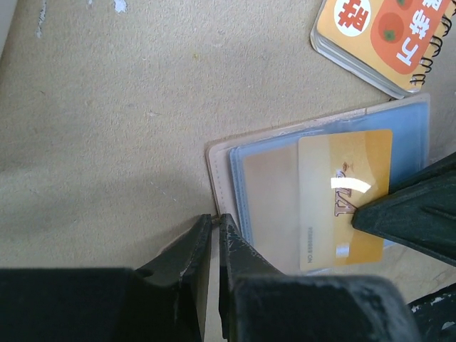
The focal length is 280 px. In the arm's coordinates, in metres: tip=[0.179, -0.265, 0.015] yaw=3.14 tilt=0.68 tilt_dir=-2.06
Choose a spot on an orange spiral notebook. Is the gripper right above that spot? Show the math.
Orange spiral notebook: pixel (377, 36)
Where the gripper would land: (212, 216)
Error right in the image ≈ 0.091 m
Error up in the image ≈ 0.096 m
Image right, in the arm's axes = (cos(yaw), sin(yaw)) = (cos(3.14), sin(3.14)) = (-1.000, 0.002)
Image up, in the arm's axes = (-sin(yaw), cos(yaw)) = (-0.002, -1.000)
Move = error right × image right + error up × image up = 0.091 × (-1.000, 0.002) + 0.096 × (-0.002, -1.000) = (-0.091, -0.096) m
Target = tip + move = (0.179, -0.265) + (-0.091, -0.096) = (0.088, -0.361) m
Length of the move = √((-0.091)² + (-0.096)²) = 0.132 m
Lined up (within 0.02 m)? 0.132 ≥ 0.02, so no
